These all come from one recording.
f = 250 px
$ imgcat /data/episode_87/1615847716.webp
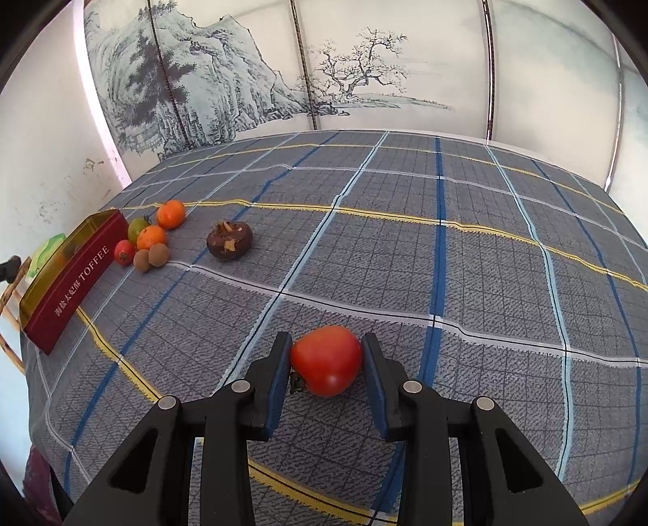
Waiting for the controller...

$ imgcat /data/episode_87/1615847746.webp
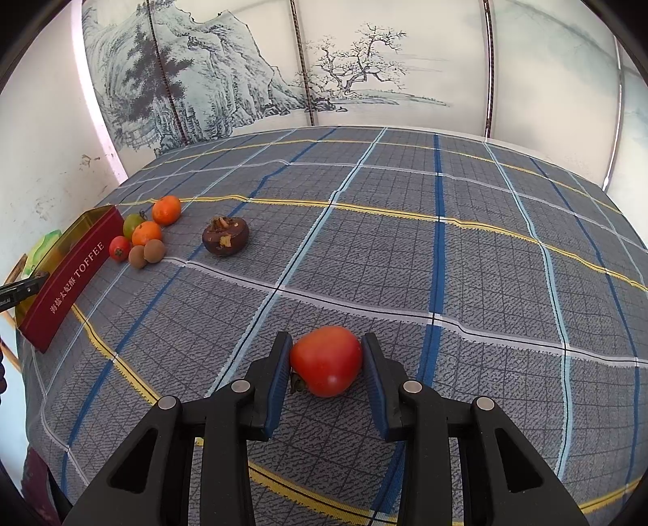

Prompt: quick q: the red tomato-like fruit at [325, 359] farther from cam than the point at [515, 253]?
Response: no

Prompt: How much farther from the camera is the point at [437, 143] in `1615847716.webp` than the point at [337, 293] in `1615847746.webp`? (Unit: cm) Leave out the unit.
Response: 22.0

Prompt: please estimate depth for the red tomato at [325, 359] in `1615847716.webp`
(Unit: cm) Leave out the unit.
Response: 10.0

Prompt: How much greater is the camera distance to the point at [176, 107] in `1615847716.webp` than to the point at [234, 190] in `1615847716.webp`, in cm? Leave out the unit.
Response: 30.8

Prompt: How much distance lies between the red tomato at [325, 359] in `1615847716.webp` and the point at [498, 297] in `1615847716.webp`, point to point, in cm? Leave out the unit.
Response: 12.9

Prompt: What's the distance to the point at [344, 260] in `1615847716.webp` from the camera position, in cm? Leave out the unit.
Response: 19.0

